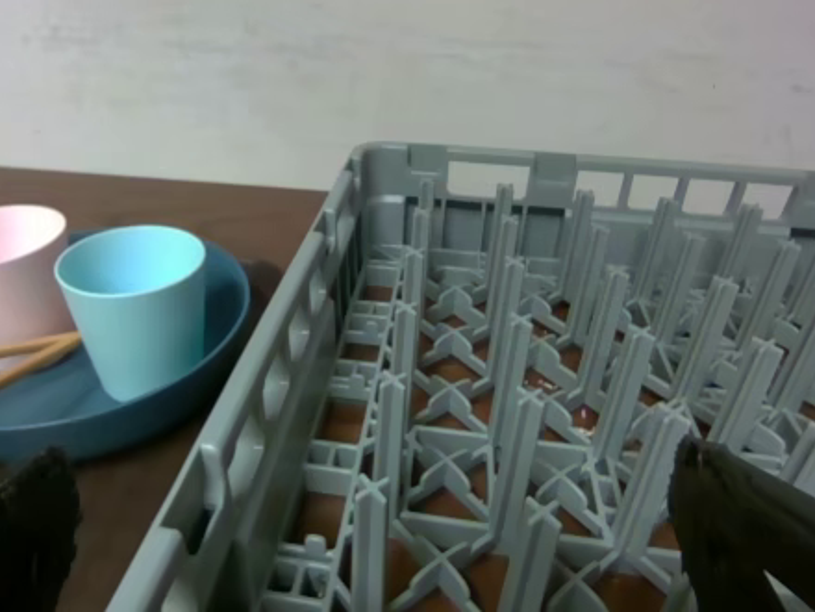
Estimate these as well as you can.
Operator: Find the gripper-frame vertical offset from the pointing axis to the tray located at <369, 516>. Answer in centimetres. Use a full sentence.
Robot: For the arm to point straight at the tray located at <369, 516>, its up/down shift in the gripper's frame is 7 centimetres down.
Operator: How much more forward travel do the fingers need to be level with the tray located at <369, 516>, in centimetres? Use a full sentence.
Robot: Along where the gripper points, the separation between its tips and the tray located at <369, 516> is 7 centimetres.
